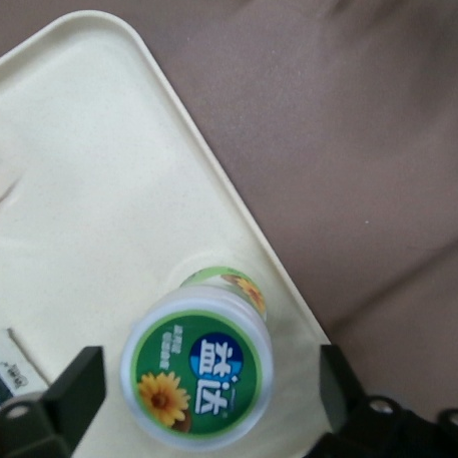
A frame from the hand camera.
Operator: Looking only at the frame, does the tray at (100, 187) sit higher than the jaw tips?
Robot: Yes.
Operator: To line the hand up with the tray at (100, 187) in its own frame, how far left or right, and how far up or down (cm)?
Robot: Shift 6.9 cm to the left and 6.2 cm up.
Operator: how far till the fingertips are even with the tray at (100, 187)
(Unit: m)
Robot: 0.069 m ahead.
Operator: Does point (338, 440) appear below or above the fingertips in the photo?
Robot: In the photo, point (338, 440) is below the fingertips.
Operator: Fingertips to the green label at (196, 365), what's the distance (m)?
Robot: Around 0.023 m to the green label at (196, 365).
